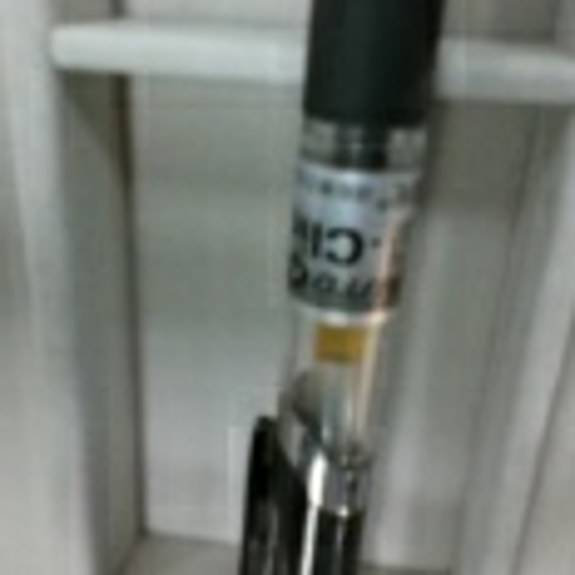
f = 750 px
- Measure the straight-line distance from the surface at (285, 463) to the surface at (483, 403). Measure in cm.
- 3.4cm
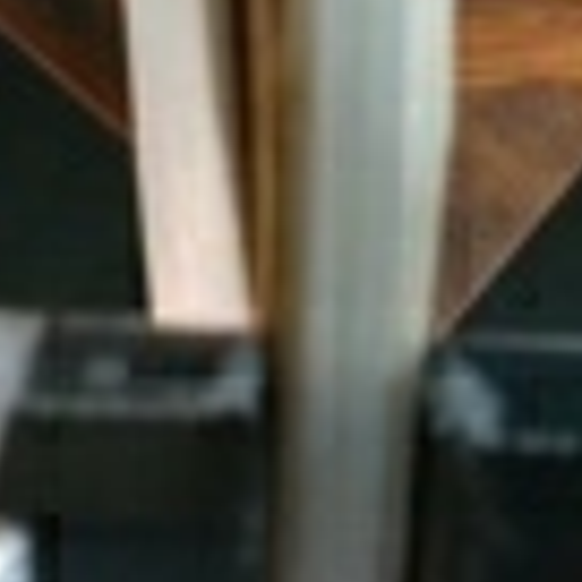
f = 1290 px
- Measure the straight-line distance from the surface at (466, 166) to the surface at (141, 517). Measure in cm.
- 34.3cm
